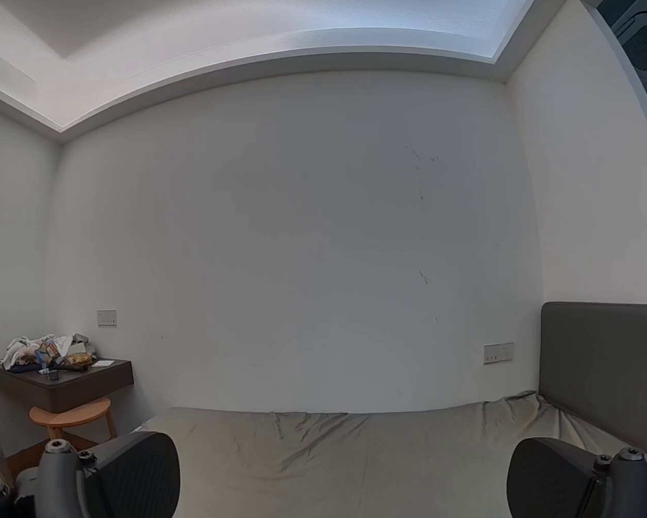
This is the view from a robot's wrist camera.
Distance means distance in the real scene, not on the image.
How far would I have to move to get from the spot at (558, 387) to the spot at (308, 179) in a straight line?
~1.59 metres.
Identify the one closer to the camera: the spot at (471, 399) or the spot at (217, 193).
The spot at (471, 399).
Give me the depth of the spot at (308, 179).
~1.43 metres.
i need the depth for the spot at (138, 296)
~1.44 metres.
Can you tell if the spot at (558, 387) is more than 2 metres away from the camera?
No.
Report the depth value at the spot at (164, 220).
~1.47 metres.
how far between the spot at (217, 193) and the spot at (164, 220)
~0.35 metres.
From the camera, how far is the spot at (142, 88)?
~1.46 metres.
